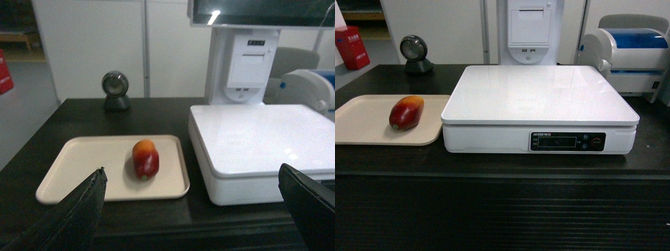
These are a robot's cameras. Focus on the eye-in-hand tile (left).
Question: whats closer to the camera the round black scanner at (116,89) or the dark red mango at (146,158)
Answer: the dark red mango

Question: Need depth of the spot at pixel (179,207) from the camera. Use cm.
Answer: about 39.9 cm

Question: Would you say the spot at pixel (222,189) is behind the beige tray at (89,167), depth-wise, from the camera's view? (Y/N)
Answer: N

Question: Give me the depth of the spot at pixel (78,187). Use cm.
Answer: about 8.5 cm

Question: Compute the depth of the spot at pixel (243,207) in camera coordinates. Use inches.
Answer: about 15.7 in

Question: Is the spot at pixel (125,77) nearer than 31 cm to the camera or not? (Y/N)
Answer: N

